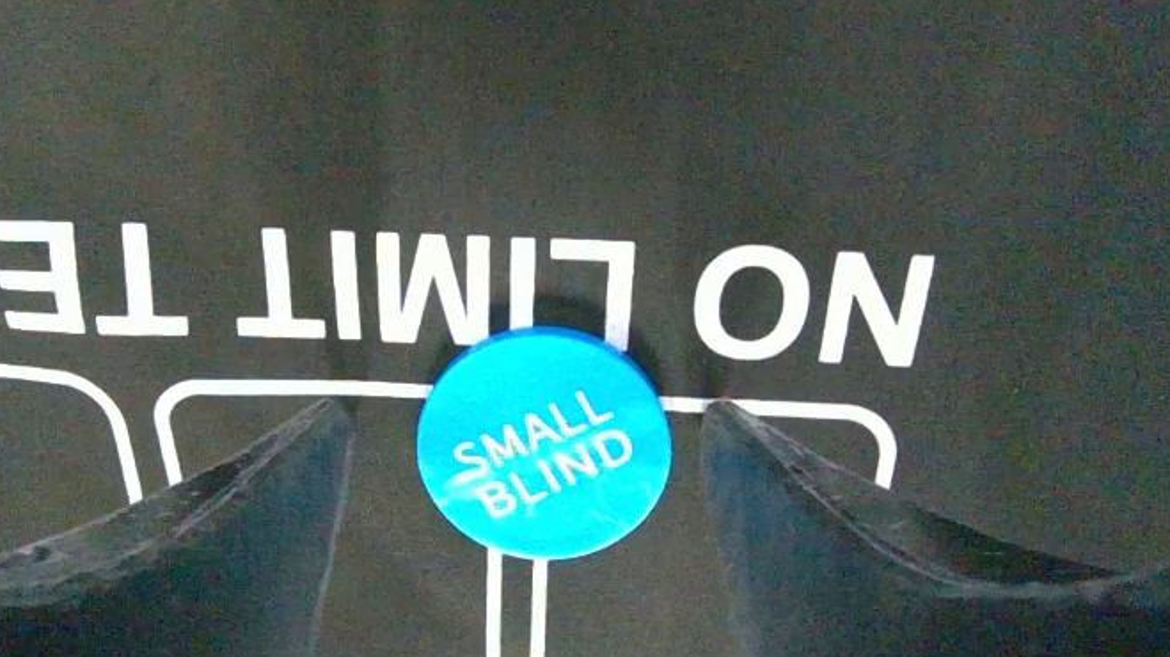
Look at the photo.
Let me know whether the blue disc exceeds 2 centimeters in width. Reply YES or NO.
YES
